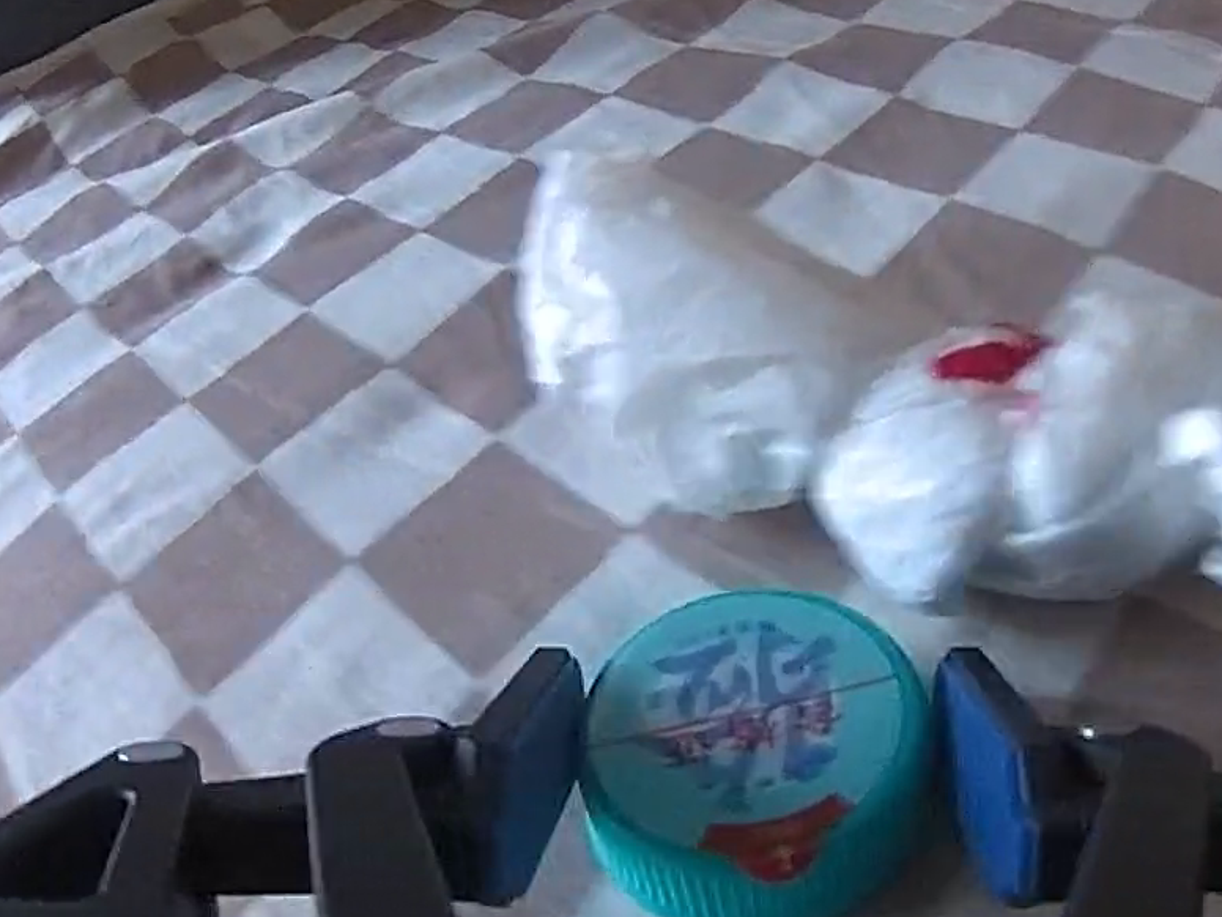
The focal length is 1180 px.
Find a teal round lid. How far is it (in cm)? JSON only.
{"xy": [758, 730], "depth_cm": 13.3}
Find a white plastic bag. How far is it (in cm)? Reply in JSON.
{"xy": [723, 353], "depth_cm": 16.8}
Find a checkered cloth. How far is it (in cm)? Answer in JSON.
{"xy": [128, 418], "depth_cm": 25.0}
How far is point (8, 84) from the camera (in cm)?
43.2
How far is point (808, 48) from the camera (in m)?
0.349
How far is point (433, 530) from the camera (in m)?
0.208
